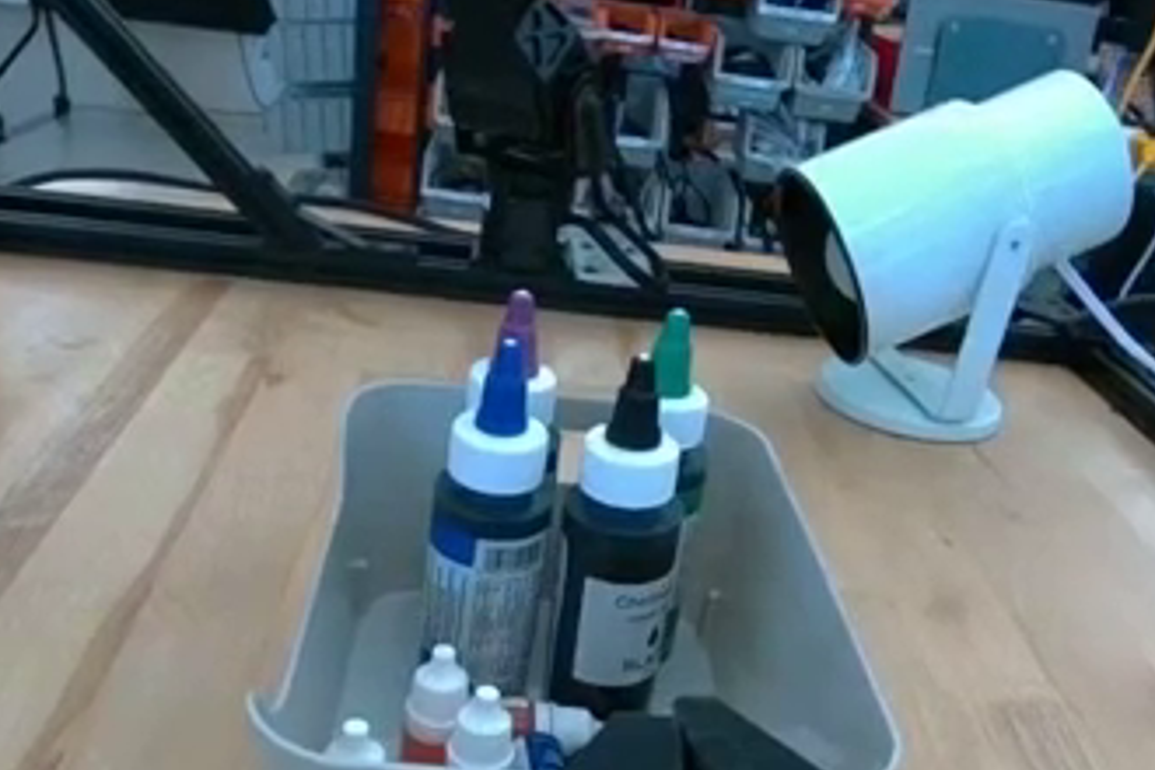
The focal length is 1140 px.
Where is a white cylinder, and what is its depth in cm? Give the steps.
Location: (894, 208)
Opposite edges: (921, 115), (986, 266)
Size in pixels = √((986 - 921)² + (266 - 115)²) = 164 px
True size ≈ 8.2 cm
Depth = focal length · true size / size in pixels = 1140 · 8.2 / 164 = 57.0 cm
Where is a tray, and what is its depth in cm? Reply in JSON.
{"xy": [771, 659], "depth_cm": 34.6}
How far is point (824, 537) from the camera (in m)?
0.50
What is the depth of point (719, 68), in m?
2.14
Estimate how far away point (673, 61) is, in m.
2.14
